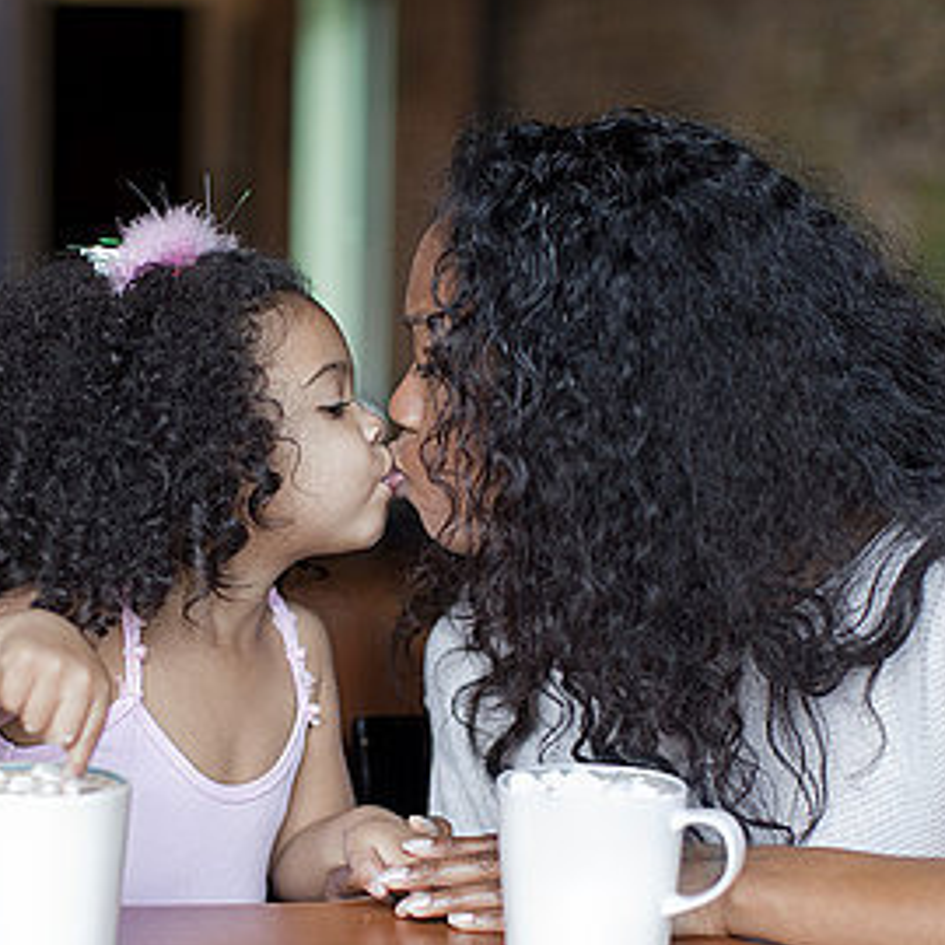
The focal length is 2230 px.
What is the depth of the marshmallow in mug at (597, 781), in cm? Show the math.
Edge pixels: (530, 775), (680, 781)
True size ~ 7.9 cm
Size in the image = sqrt((680 - 530)**2 + (781 - 775)**2) = 150 px
Distance = focal length * true size / size in the image = 2230 * 7.9 / 150 = 117.4 cm
